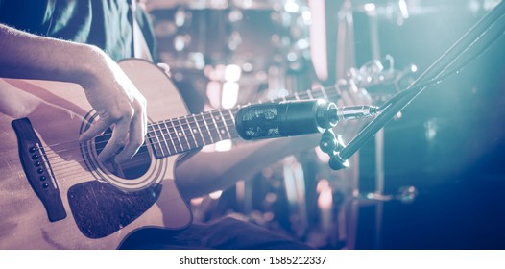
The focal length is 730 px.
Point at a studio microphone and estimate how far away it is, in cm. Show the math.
Pixel: (294, 118)
Opposite edges: (235, 124), (377, 110)
Size in pixels = √((377 − 235)² + (124 − 110)²) = 143 px
Actual size ≈ 20.1 cm
Depth = focal length × actual size ÷ size in pixels = 730 × 20.1 ÷ 143 = 102.6 cm
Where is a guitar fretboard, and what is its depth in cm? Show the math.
Pixel: (212, 126)
Opposite edges: (151, 143), (339, 89)
Size in pixels = √((339 − 151)² + (143 − 89)²) = 196 px
Actual size ≈ 35.0 cm
Depth = focal length × actual size ÷ size in pixels = 730 × 35.0 ÷ 196 = 130.4 cm
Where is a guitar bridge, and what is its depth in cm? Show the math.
Pixel: (38, 169)
Opposite edges: (18, 119), (58, 220)
Size in pixels = √((58 − 18)² + (220 − 119)²) = 109 px
Actual size ≈ 17.2 cm
Depth = focal length × actual size ÷ size in pixels = 730 × 17.2 ÷ 109 = 115.2 cm
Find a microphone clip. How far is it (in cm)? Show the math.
Pixel: (333, 149)
Opposite edges: (325, 130), (341, 168)
Size in pixels = √((341 − 325)² + (168 − 130)²) = 41 px
Actual size ≈ 6.0 cm
Depth = focal length × actual size ÷ size in pixels = 730 × 6.0 ÷ 41 = 106.8 cm
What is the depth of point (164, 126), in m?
1.292
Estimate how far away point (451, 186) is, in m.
1.398
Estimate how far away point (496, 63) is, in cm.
132.7
